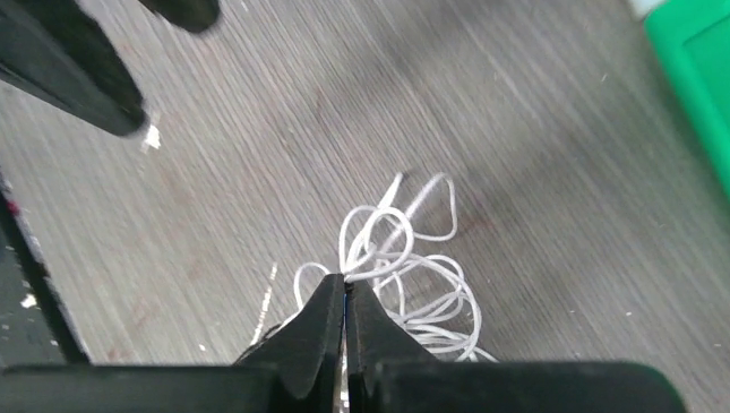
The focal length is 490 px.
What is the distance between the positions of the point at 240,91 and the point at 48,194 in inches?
5.26

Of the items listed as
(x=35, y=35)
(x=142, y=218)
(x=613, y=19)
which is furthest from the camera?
(x=142, y=218)

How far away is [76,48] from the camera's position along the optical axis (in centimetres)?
8.5

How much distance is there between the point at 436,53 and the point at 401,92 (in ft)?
0.074

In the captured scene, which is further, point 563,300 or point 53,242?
point 53,242

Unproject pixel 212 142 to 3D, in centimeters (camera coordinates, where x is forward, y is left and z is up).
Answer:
(24.9, 7.8, 3.3)

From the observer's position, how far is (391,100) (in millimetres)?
226

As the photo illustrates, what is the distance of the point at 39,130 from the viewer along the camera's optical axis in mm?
278

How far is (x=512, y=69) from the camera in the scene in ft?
0.700

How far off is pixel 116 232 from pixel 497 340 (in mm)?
205

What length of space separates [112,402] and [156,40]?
26.7 cm

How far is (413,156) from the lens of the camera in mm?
223

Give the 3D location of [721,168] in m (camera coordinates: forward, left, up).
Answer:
(0.167, -0.120, 0.013)

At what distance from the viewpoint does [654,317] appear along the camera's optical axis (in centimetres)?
19.6

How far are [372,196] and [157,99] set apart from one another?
0.421 ft

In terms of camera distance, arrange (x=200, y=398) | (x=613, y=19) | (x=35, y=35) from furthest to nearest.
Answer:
(x=613, y=19), (x=35, y=35), (x=200, y=398)

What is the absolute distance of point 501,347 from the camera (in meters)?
0.210

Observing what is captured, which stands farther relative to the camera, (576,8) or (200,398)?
(576,8)

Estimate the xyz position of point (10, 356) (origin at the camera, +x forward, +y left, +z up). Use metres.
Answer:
(0.277, 0.209, -0.089)

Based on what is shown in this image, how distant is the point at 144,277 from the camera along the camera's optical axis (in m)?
0.257

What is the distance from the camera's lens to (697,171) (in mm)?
194

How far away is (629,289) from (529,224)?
0.047 metres

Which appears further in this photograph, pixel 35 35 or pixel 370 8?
pixel 370 8
